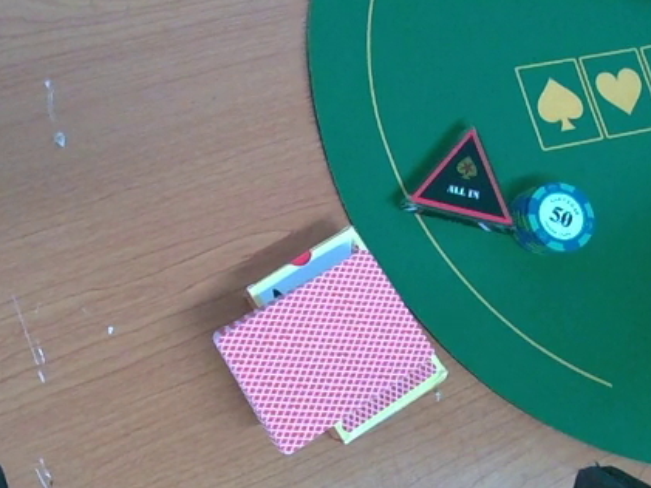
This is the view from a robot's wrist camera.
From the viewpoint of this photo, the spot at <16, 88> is 32.1 cm away.
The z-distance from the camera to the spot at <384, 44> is 37.2 cm.
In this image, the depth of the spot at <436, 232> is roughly 34.8 cm.
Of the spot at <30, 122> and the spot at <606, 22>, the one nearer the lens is the spot at <30, 122>.
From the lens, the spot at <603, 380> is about 34.5 cm away.
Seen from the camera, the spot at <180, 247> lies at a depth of 31.7 cm.
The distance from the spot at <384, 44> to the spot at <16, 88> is 21.1 cm.
